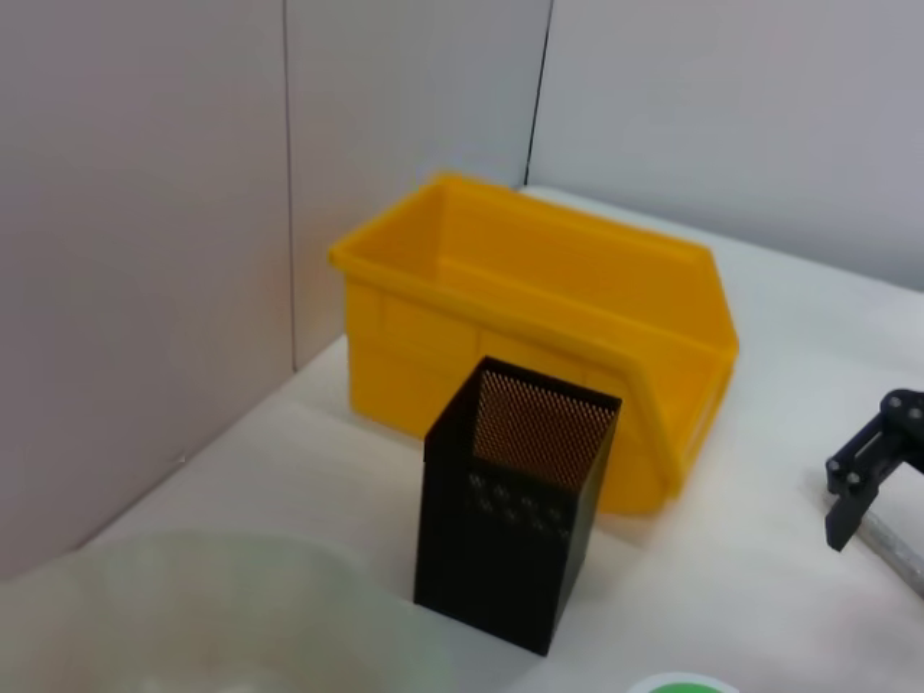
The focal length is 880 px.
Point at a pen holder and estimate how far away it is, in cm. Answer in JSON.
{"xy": [514, 527], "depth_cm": 38.7}
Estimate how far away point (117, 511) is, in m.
0.474
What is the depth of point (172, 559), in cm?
39.3
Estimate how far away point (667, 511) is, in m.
0.517
